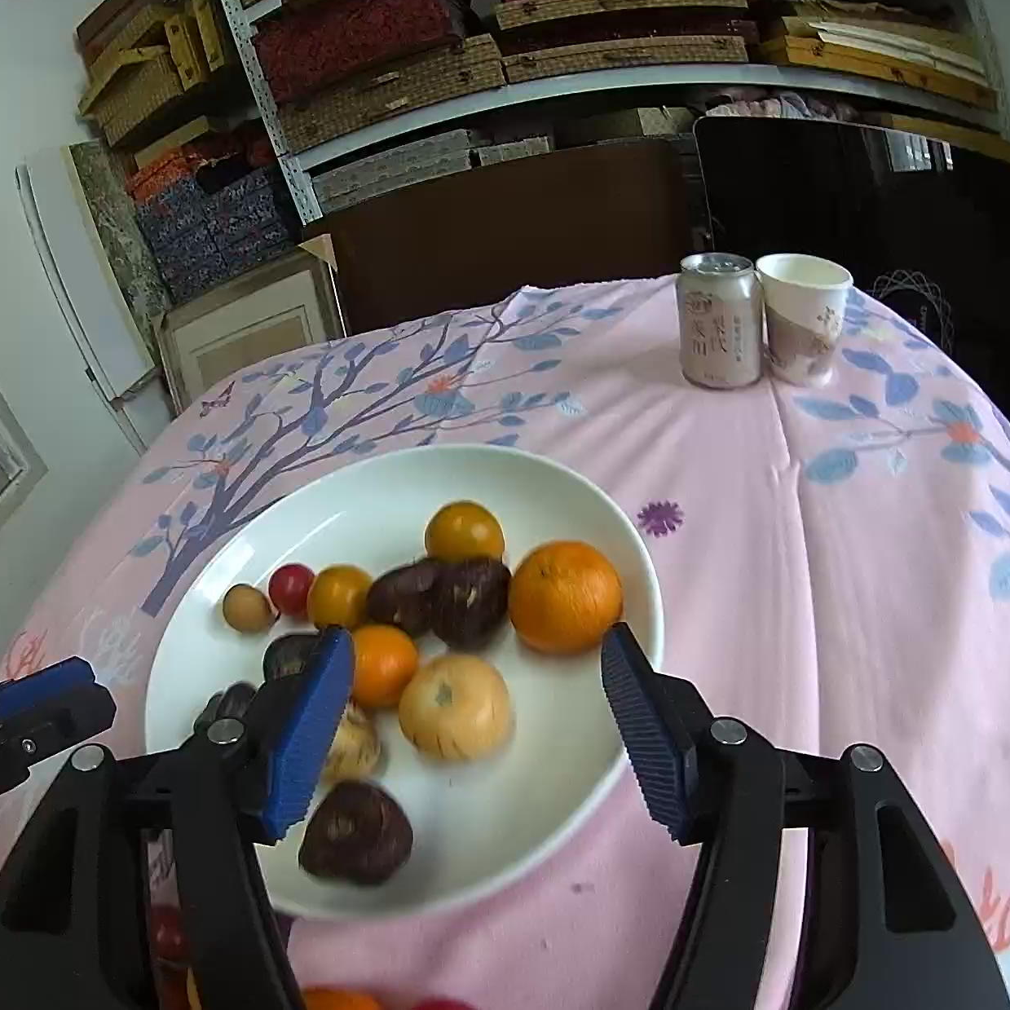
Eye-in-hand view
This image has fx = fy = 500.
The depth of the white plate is 15.9 cm.
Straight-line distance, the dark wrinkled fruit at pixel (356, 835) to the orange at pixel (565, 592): 12.1 cm.
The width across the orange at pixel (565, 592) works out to 4.5 cm.
